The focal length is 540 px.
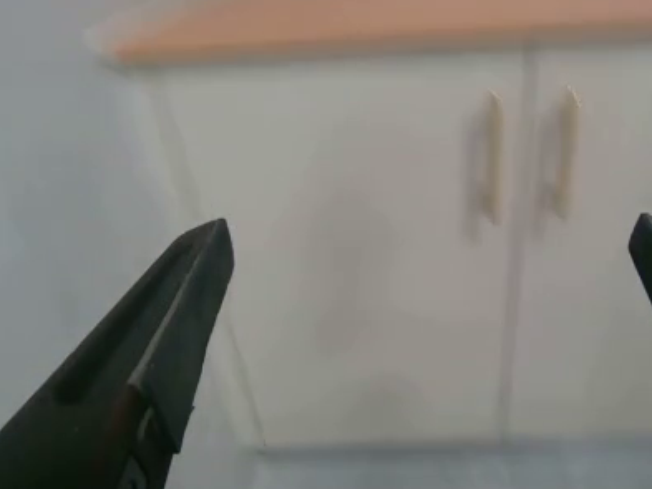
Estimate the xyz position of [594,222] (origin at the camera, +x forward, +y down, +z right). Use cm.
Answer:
(63.6, -2.7, 33.6)

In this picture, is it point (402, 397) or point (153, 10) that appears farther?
point (402, 397)

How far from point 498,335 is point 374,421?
0.867ft

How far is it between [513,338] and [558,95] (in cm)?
35.8

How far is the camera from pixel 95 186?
1.825 feet

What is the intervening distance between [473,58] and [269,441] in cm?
69.3

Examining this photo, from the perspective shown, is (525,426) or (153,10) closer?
(153,10)

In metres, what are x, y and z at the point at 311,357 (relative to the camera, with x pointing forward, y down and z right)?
(0.802, 0.168, -0.020)

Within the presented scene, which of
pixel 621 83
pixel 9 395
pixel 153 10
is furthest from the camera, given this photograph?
pixel 153 10

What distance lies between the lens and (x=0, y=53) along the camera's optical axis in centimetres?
45.6

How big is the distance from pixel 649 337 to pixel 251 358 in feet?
1.942

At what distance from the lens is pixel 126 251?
604 millimetres

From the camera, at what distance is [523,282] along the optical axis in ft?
2.279

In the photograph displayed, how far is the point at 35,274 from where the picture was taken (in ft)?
1.580

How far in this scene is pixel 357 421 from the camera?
2.872ft

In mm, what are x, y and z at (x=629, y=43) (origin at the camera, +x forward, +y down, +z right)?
(519, -207, 312)

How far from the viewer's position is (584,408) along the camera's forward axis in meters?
0.826

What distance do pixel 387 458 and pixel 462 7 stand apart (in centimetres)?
78.5

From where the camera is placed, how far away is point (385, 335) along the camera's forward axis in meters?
0.765

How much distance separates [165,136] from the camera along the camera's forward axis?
631 mm

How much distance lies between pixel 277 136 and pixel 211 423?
17.63 inches

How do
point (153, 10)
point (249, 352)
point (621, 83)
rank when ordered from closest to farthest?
point (621, 83) → point (153, 10) → point (249, 352)
